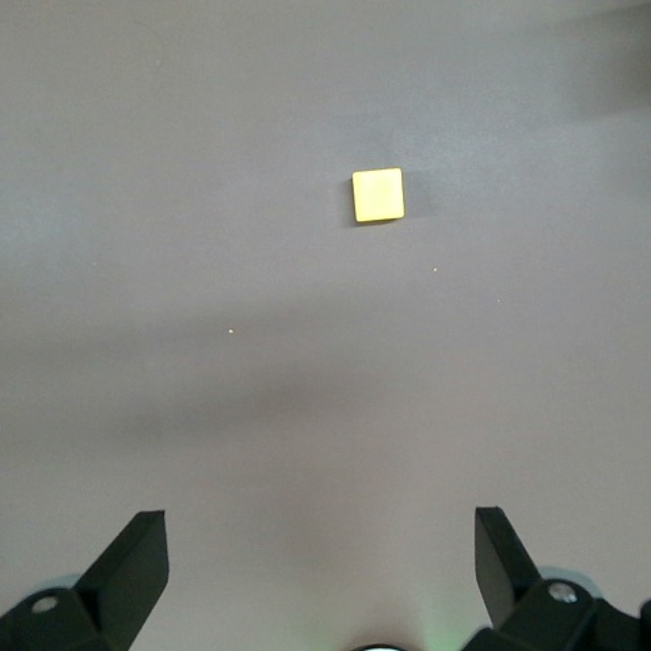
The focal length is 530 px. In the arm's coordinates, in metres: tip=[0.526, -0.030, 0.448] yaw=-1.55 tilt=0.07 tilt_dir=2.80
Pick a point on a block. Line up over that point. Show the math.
Block: at (377, 194)
Spot straight below the gripper: (352, 309)
Offset right in the image: about 0.029 m
Offset up in the image: about 0.124 m
Image right, in the arm's axes = (cos(yaw), sin(yaw)) = (cos(-1.55), sin(-1.55)) = (0.021, -1.000)
Image up, in the arm's axes = (-sin(yaw), cos(yaw)) = (1.000, 0.021)
Move = offset right * image right + offset up * image up = 0.029 * (0.021, -1.000) + 0.124 * (1.000, 0.021) = (0.125, -0.026) m
New position = tip + move = (0.526, -0.030) + (0.125, -0.026) = (0.651, -0.056) m
Distance to move = sqrt(0.125^2 + (-0.026)^2) = 0.128 m
Lined up to begin with (within 0.02 m)? 0.128 >= 0.02, so no
